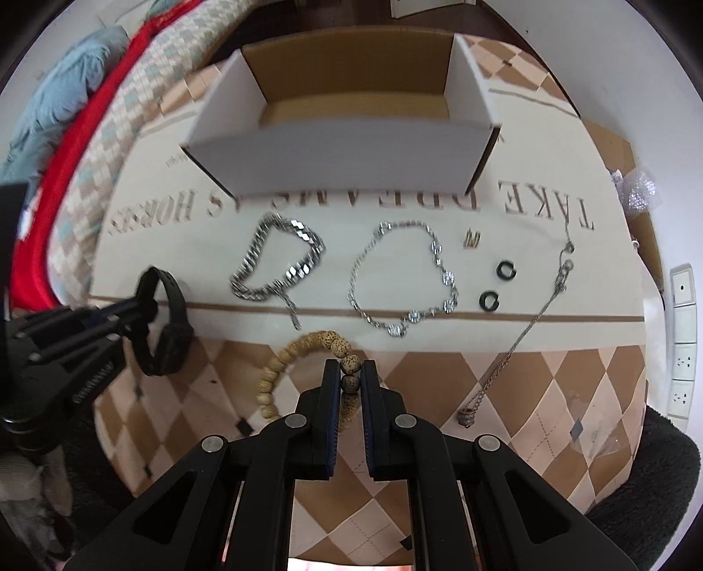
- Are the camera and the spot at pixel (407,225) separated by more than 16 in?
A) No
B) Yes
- A
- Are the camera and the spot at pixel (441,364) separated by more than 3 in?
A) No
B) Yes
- B
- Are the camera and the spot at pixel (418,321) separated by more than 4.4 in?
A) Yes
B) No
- A
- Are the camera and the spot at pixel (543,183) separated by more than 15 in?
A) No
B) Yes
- A
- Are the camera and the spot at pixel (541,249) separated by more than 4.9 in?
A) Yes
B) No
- A
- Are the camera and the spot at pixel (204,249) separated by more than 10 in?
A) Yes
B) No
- B
